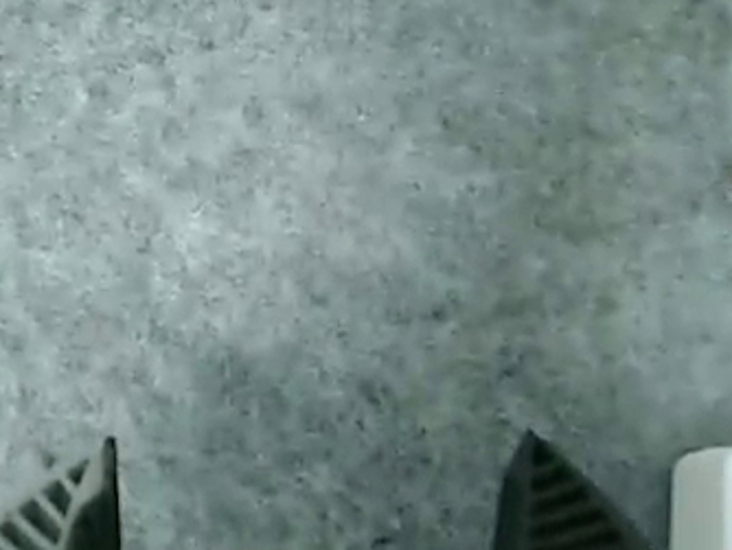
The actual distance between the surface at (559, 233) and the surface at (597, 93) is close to 2.2 centimetres.
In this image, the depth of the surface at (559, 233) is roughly 15.8 centimetres.
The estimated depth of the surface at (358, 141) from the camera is 15.3 centimetres.
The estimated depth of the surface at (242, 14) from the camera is 15.1 centimetres.
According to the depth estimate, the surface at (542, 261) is 15.7 centimetres from the camera.
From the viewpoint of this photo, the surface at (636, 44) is 16.1 centimetres away.
